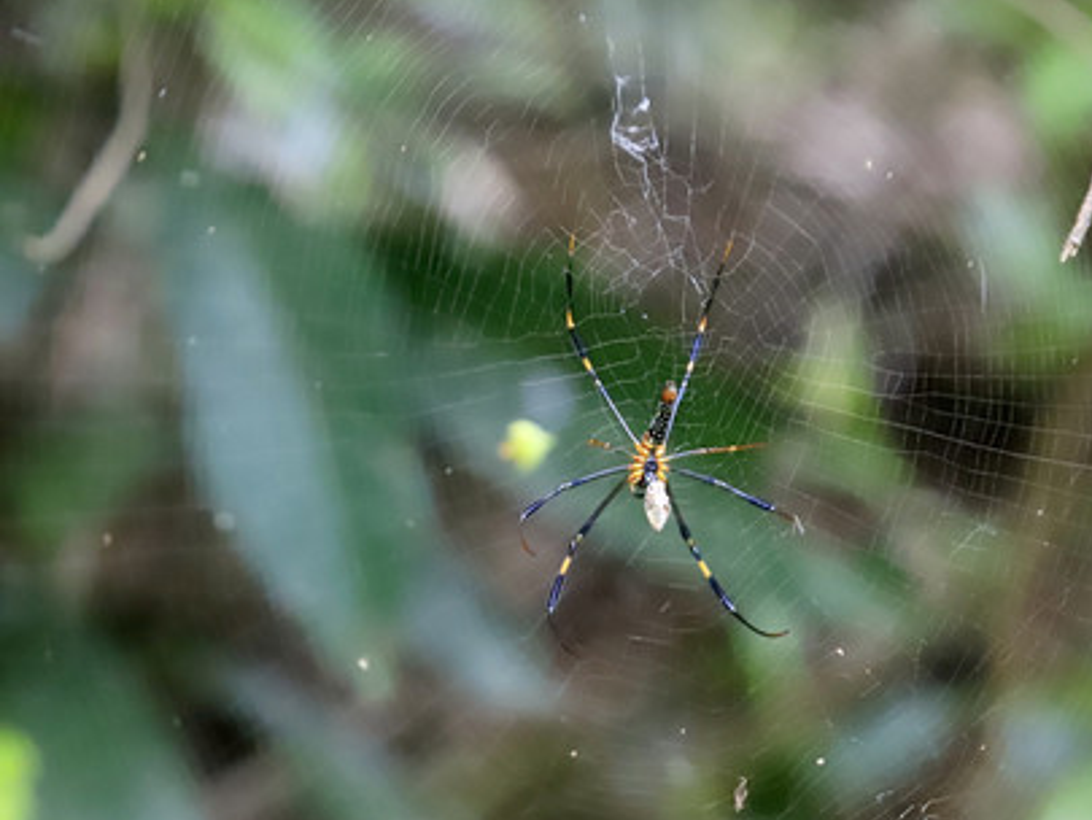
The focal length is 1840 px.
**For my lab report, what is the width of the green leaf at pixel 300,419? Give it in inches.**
Something like 3.2 inches.

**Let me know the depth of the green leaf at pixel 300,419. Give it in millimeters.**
I'd estimate 659 millimeters.

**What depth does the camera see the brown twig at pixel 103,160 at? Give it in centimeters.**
65.2 centimeters, roughly.

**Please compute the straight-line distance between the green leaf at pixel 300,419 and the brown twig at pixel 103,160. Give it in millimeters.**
My estimate is 114 millimeters.

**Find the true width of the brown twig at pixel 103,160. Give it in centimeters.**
Close to 1.2 centimeters.

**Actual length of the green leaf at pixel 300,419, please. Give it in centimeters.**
It measures roughly 18.2 centimeters.

